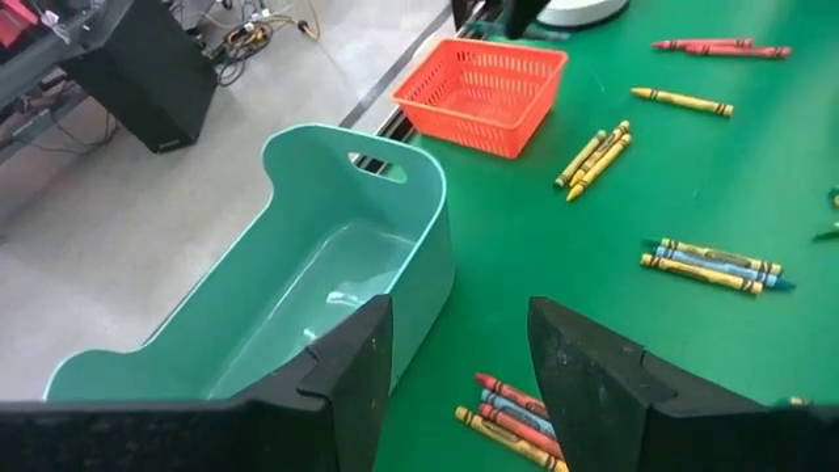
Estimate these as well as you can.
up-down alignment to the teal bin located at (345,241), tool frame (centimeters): 9.1 down
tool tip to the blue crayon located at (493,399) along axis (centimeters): 15.1
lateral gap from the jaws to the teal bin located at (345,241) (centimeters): 8.8 to the left
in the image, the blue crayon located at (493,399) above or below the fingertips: below
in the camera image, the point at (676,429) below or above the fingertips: below
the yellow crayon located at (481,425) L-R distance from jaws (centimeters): 3.0 to the right
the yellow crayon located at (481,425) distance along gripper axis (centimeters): 13.8
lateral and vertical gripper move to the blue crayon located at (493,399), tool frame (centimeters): 4.0 to the right; 15.6 down
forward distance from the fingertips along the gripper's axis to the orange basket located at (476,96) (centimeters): 42.8
